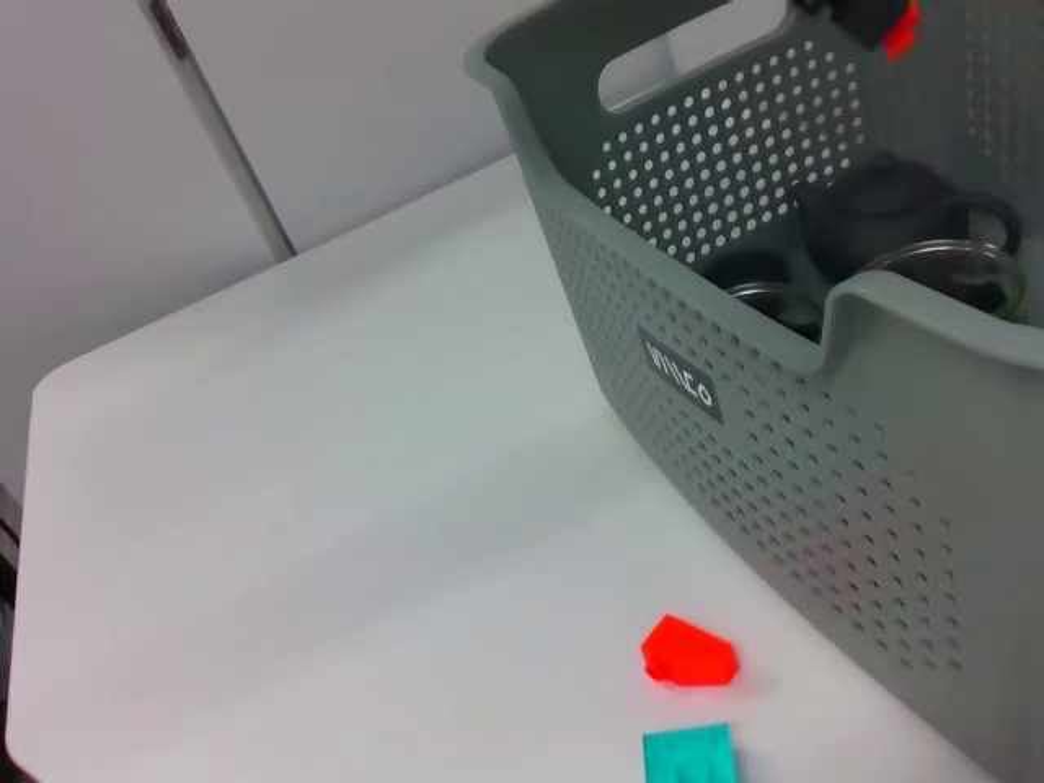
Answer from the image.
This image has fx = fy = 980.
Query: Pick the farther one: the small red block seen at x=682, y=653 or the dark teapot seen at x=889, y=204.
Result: The dark teapot
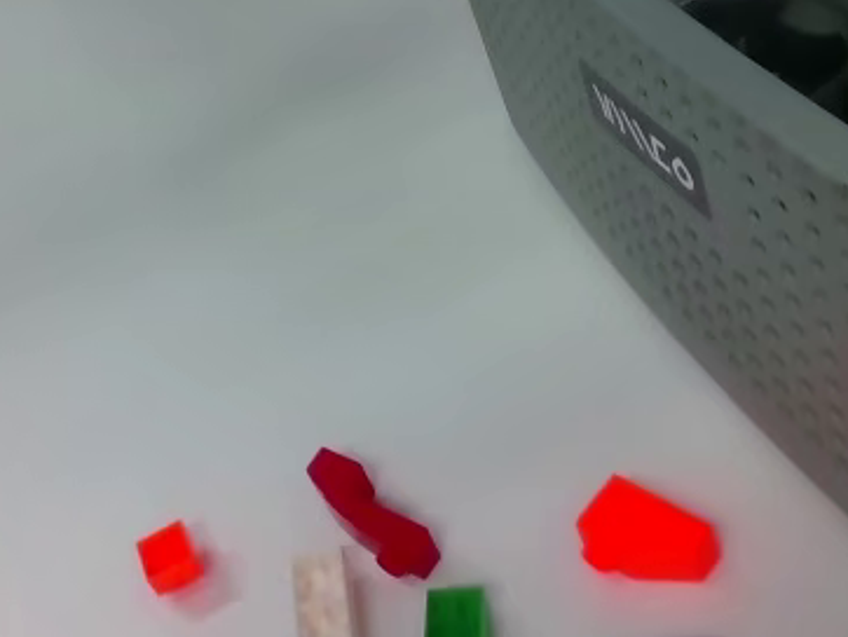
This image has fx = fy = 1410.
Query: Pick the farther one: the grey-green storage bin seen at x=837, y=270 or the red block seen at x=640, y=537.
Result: The red block
